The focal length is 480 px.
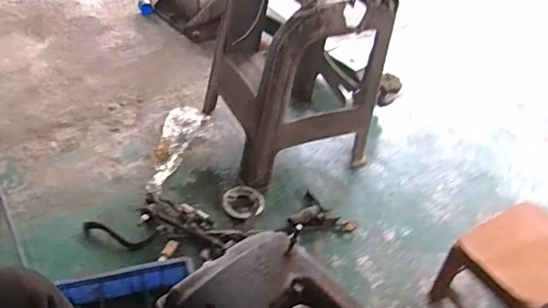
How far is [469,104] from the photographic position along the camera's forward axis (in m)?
2.147

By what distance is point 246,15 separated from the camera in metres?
1.481

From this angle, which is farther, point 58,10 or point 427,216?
point 58,10

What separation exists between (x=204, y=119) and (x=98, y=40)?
2.521ft

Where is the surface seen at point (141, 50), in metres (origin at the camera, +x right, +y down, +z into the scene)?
(-0.594, -0.463, 2.086)

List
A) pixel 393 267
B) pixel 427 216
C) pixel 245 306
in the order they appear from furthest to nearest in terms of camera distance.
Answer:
pixel 427 216 → pixel 393 267 → pixel 245 306

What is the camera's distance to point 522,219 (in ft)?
4.090

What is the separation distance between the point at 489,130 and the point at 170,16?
1.549 meters

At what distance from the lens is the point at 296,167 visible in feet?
5.476

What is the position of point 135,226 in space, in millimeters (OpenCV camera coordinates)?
(-399, 209, 1362)

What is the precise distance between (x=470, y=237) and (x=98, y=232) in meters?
0.992

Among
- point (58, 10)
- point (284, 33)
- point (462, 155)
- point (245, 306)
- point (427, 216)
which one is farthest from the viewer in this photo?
point (58, 10)

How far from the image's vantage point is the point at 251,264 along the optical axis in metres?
0.598

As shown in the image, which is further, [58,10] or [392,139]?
[58,10]

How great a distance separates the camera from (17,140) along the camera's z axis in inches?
62.02

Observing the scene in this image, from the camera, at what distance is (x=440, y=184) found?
1.697 m

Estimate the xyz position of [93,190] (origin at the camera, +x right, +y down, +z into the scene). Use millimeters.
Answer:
(-561, 114, 1453)

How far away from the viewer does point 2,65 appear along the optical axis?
1870 mm

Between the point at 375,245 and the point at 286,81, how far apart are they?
56.2cm

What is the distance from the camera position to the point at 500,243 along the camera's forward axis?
120.0 centimetres

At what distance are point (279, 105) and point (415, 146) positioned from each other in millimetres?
724

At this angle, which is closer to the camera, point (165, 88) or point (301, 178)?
point (301, 178)

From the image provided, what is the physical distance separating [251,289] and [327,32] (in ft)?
2.825
